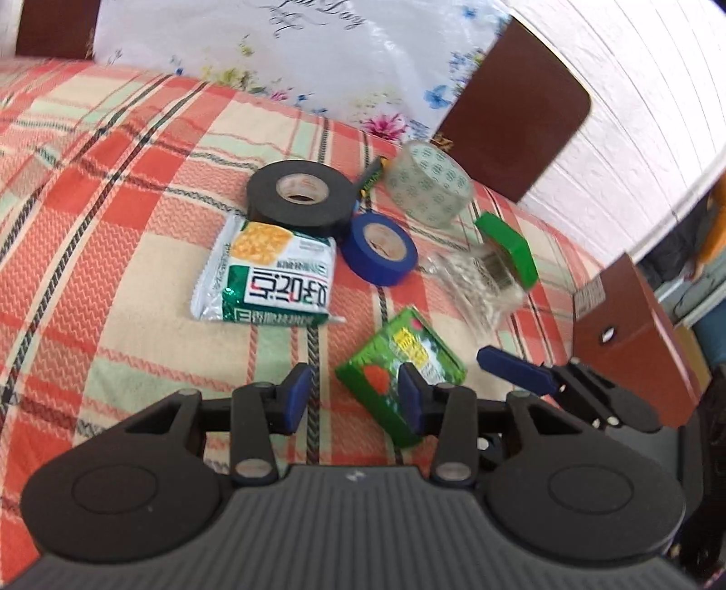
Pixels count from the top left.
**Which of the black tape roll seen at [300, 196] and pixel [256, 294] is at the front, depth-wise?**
Pixel [256, 294]

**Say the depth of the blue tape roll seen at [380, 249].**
23.5 centimetres

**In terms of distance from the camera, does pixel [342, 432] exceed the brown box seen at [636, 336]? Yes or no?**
No

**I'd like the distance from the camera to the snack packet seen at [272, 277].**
16.8 centimetres

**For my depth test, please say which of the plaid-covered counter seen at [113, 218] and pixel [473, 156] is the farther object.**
Pixel [473, 156]

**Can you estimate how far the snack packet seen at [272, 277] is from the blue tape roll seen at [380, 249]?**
9.3 centimetres

